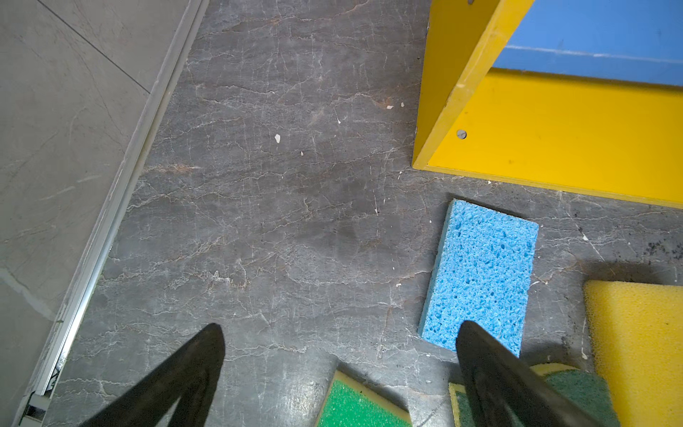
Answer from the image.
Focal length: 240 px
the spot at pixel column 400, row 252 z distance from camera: 0.232 m
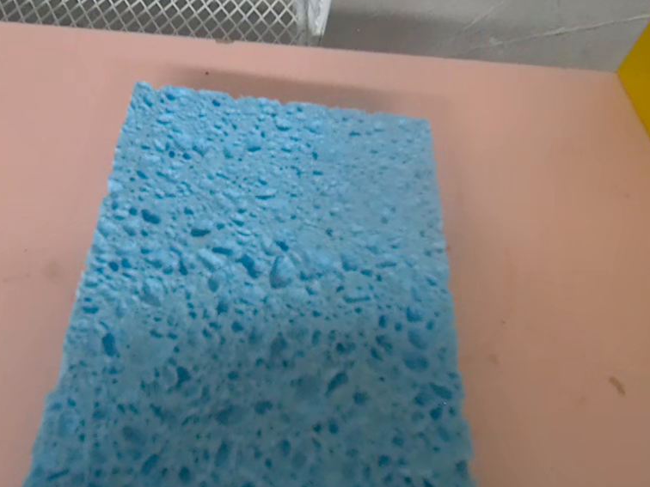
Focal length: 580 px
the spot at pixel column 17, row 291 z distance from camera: 0.121 m
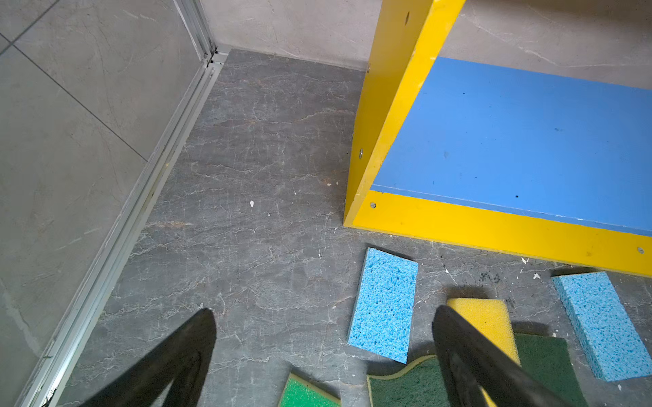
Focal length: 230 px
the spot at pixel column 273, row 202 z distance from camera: 0.373 m
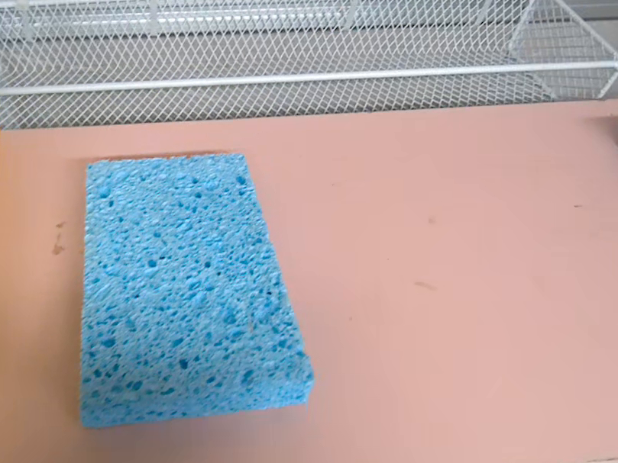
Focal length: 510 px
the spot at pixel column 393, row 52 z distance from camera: 0.460 m
